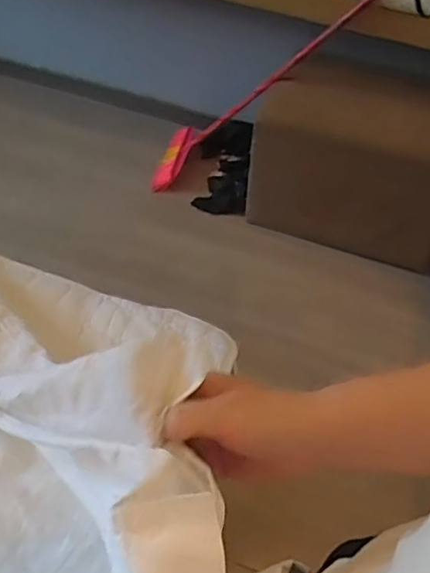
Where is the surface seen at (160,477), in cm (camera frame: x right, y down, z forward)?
(-2.9, 10.2, 30.2)

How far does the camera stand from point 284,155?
5.220 feet

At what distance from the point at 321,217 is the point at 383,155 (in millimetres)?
313

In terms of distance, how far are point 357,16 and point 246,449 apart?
56.11 inches

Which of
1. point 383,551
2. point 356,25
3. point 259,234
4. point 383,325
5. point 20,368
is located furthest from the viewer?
point 259,234

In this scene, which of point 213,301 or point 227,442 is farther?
point 213,301

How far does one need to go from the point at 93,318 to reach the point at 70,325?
0.038 metres

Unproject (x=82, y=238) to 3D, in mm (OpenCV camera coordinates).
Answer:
(-441, -161, 1862)

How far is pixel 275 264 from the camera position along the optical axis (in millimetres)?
1692

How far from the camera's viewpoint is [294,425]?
338mm

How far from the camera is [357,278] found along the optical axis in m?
1.655

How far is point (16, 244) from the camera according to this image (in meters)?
1.844

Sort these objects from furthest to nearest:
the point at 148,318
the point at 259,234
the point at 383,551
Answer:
the point at 259,234, the point at 148,318, the point at 383,551

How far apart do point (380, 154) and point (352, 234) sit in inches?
13.65

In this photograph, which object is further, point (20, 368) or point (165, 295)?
point (165, 295)

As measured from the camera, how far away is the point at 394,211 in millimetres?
1713

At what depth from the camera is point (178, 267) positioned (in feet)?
6.122

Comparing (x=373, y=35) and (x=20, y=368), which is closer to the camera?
(x=20, y=368)

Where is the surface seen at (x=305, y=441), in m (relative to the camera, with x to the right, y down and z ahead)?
(0.056, 0.096, 0.341)

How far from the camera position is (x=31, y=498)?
2.373 ft

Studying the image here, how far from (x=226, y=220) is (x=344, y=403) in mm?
1553

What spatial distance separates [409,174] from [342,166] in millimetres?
198

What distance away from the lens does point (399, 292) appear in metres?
1.671
